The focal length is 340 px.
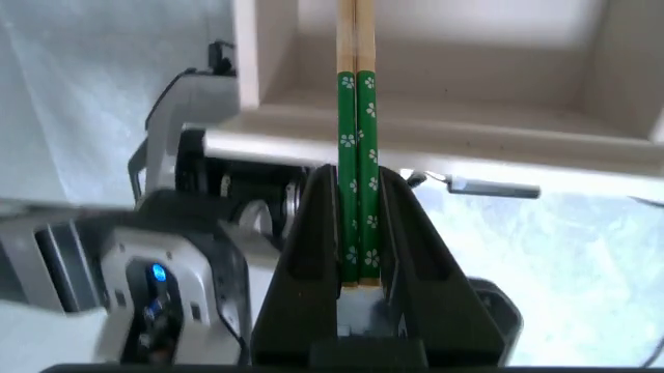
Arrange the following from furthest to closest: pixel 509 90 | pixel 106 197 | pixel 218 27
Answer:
pixel 106 197 → pixel 218 27 → pixel 509 90

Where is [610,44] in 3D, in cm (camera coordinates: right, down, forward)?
(27.4, -13.8, 32.7)

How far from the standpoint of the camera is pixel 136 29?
807 millimetres

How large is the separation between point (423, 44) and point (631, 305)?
934 mm

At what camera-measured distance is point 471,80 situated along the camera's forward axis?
1.319 feet

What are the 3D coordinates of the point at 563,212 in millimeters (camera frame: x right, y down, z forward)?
(545, 63, 783)

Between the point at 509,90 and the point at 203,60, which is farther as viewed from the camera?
the point at 203,60

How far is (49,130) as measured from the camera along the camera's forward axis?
39.56 inches

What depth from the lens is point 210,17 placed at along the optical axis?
754 millimetres

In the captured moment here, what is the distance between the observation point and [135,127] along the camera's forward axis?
37.05 inches

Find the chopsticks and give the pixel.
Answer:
[351,155]

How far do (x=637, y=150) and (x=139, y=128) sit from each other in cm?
103.5

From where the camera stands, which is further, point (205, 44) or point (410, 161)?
point (205, 44)

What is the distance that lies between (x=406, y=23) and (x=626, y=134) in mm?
243

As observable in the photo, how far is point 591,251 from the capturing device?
80.6 cm

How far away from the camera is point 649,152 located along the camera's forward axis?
0.891 feet

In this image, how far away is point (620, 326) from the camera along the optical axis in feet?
2.949

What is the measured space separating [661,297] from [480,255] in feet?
1.432
